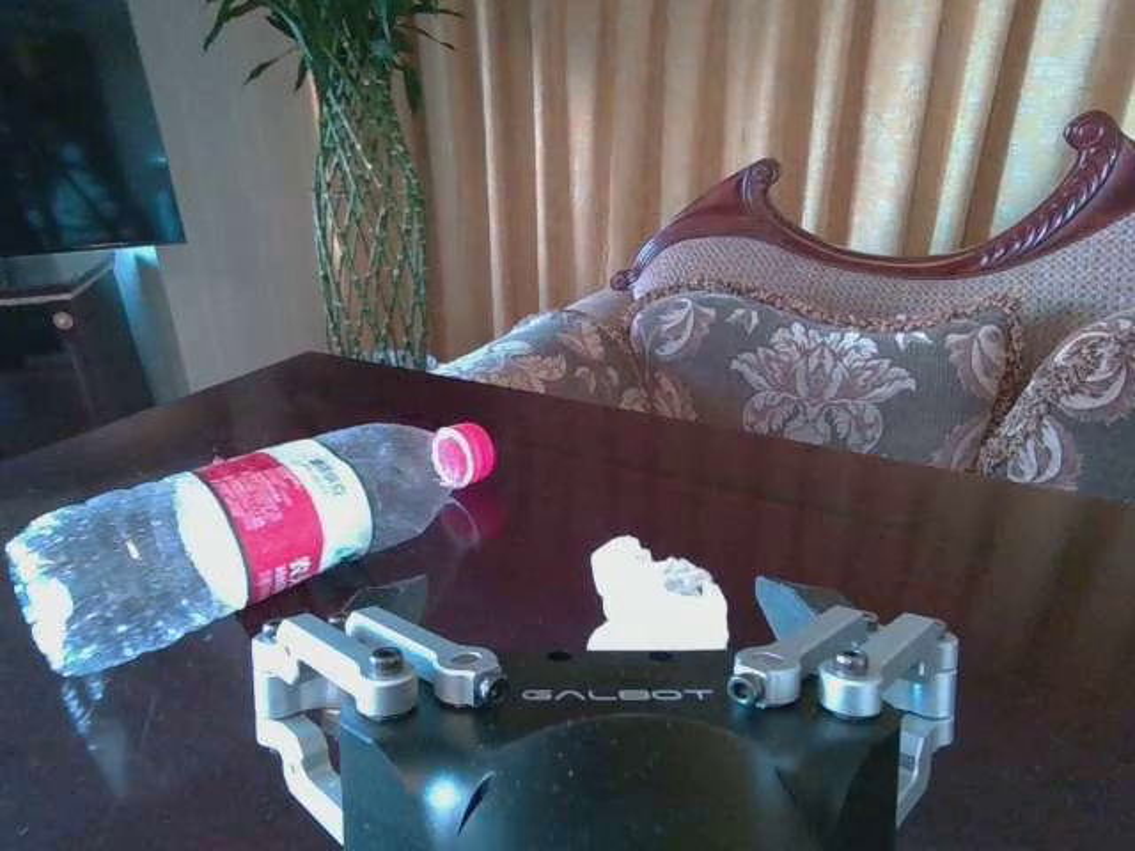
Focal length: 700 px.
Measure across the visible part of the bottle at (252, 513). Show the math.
Physical size ~ 5.8 cm
Edges: (234, 459), (278, 590)
Size in pixels = sqrt((278 - 234)**2 + (590 - 459)**2) = 138 px
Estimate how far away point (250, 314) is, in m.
2.54
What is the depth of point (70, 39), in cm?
173.1
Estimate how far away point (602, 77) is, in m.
2.11
